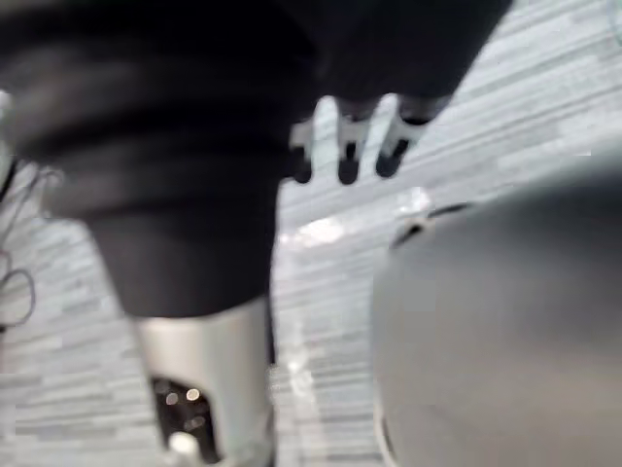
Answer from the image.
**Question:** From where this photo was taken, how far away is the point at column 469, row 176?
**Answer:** I'd say 52.5 centimeters.

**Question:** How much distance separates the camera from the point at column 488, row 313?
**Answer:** Estimated at 15.6 centimeters.

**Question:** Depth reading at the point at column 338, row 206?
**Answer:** It's 62.2 centimeters away.

